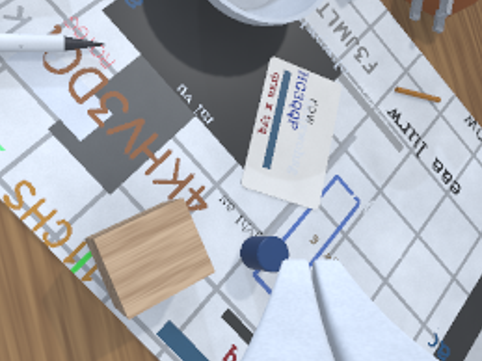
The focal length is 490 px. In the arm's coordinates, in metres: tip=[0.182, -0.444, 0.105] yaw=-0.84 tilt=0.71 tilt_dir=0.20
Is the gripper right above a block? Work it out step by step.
Block: pixel (149, 257)
Where the gripper would land if lowered vertically: (164, 251)
Offset right in the picture ~ -0.006 m
Offset up in the picture ~ -0.002 m
Picture right, in the arm's axes = (cos(yaw), sin(yaw)) = (cos(-0.84), sin(-0.84)) = (0.667, -0.745)
Picture up, in the arm's axes = (-sin(yaw), cos(yaw)) = (0.745, 0.667)
Move = offset right * picture right + offset up * picture up = -0.006 * (0.667, -0.745) + (-0.002) * (0.745, 0.667) = (-0.005, 0.003) m
Goal = tip + move = (0.182, -0.444) + (-0.005, 0.003) = (0.177, -0.441) m
Distance to move = sqrt((-0.005)**2 + 0.003**2) = 0.006 m
Lined up (within 0.02 m)? 0.006 < 0.02, so yes
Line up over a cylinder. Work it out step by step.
Cylinder: pixel (263, 254)
Where the gripper would land if lowered vertically: (164, 251)
Offset right in the picture ~ 0.058 m
Offset up in the picture ~ -0.003 m
Picture right, in the arm's axes = (cos(yaw), sin(yaw)) = (cos(-0.84), sin(-0.84)) = (0.667, -0.745)
Picture up, in the arm's axes = (-sin(yaw), cos(yaw)) = (0.745, 0.667)
Move = offset right * picture right + offset up * picture up = 0.058 * (0.667, -0.745) + (-0.003) * (0.745, 0.667) = (0.036, -0.045) m
Goal = tip + move = (0.182, -0.444) + (0.036, -0.045) = (0.218, -0.489) m
Distance to move = sqrt(0.036**2 + (-0.045)**2) = 0.058 m
Already lined up (within 0.02 m)? 0.058 >= 0.02, so no
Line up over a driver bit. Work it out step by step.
Driver bit: pixel (417, 93)
Where the gripper would land if lowered vertically: (164, 251)
Offset right in the picture ~ 0.190 m
Offset up in the picture ~ 0.104 m
Picture right, in the arm's axes = (cos(yaw), sin(yaw)) = (cos(-0.84), sin(-0.84)) = (0.667, -0.745)
Picture up, in the arm's axes = (-sin(yaw), cos(yaw)) = (0.745, 0.667)
Move = offset right * picture right + offset up * picture up = 0.190 * (0.667, -0.745) + 0.104 * (0.745, 0.667) = (0.204, -0.072) m
Goal = tip + move = (0.182, -0.444) + (0.204, -0.072) = (0.386, -0.516) m
Distance to move = sqrt(0.204**2 + (-0.072)**2) = 0.216 m
Already lined up (within 0.02 m)? 0.216 >= 0.02, so no
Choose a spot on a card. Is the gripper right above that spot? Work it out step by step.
Card: pixel (293, 134)
Where the gripper would land if lowered vertically: (164, 251)
Offset right in the picture ~ 0.090 m
Offset up in the picture ~ 0.068 m
Picture right, in the arm's axes = (cos(yaw), sin(yaw)) = (cos(-0.84), sin(-0.84)) = (0.667, -0.745)
Picture up, in the arm's axes = (-sin(yaw), cos(yaw)) = (0.745, 0.667)
Move = offset right * picture right + offset up * picture up = 0.090 * (0.667, -0.745) + 0.068 * (0.745, 0.667) = (0.111, -0.022) m
Goal = tip + move = (0.182, -0.444) + (0.111, -0.022) = (0.293, -0.466) m
Distance to move = sqrt(0.111**2 + (-0.022)**2) = 0.113 m
Lined up (within 0.02 m)? 0.113 >= 0.02, so no
